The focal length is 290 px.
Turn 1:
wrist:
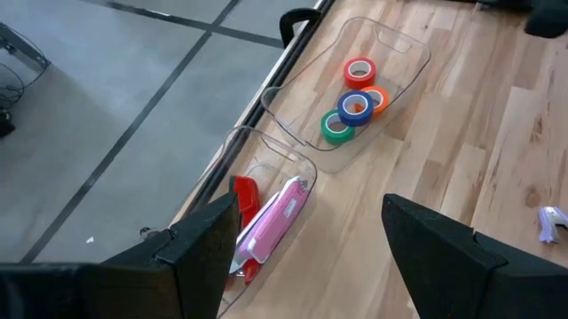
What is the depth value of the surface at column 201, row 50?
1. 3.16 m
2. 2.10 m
2
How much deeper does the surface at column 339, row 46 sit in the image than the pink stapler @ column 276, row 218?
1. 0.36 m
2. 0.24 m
2
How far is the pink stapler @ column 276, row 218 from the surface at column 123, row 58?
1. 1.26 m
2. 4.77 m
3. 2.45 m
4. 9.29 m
3
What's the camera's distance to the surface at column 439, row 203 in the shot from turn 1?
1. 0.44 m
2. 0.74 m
1
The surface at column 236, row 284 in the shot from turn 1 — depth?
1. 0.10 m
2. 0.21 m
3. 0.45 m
3
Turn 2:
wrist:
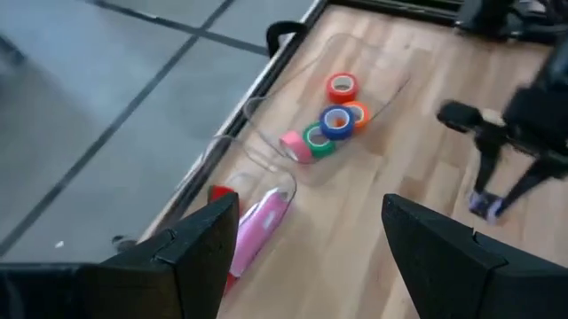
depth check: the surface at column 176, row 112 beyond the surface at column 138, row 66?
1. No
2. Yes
1
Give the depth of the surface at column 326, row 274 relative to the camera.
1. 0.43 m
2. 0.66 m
1
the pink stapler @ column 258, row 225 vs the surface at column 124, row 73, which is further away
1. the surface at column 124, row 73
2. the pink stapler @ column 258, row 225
1
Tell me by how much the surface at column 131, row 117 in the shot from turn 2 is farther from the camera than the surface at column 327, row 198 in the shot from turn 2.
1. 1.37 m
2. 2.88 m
1
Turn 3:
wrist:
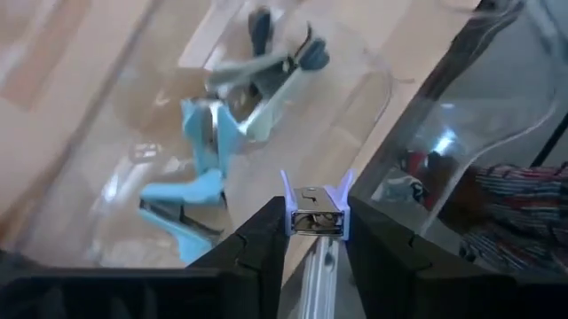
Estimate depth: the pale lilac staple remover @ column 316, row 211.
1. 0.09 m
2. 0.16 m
1
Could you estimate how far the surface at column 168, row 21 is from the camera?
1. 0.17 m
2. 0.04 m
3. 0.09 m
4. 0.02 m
1
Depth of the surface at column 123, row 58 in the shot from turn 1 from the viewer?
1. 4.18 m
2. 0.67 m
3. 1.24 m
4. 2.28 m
4
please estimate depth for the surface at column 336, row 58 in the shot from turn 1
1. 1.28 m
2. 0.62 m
2
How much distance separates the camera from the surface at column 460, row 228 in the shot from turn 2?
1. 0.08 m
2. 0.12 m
1
